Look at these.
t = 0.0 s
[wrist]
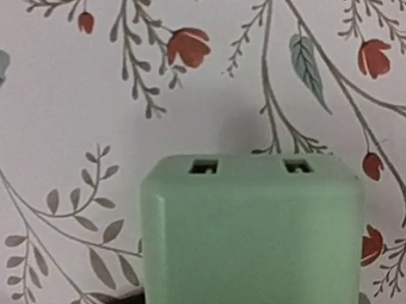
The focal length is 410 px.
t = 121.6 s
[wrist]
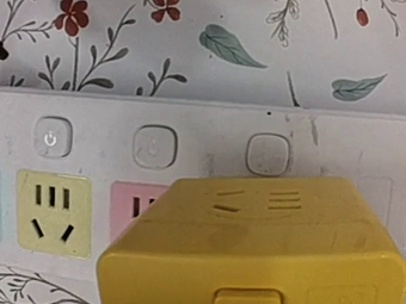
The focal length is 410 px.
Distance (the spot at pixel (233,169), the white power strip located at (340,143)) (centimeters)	4.1
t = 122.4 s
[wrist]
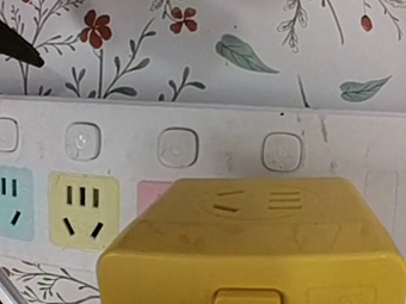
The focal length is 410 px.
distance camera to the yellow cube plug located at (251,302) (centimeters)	6.9
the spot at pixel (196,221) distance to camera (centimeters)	9.0
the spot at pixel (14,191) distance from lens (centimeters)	17.6
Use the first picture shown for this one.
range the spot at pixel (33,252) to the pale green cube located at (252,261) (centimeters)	7.7
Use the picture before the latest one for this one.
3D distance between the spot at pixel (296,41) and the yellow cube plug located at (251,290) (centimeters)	13.1
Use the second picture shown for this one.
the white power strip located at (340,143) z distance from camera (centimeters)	14.6
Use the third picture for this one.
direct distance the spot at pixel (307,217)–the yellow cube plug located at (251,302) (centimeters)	2.7
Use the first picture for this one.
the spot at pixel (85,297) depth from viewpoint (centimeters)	11.5
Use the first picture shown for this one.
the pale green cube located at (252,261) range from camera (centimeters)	6.8
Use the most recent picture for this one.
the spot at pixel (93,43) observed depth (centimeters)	19.8
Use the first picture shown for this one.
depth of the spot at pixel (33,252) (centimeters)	11.5
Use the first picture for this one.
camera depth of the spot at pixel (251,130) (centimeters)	11.0
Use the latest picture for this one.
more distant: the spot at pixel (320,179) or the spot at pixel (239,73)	spot at pixel (239,73)
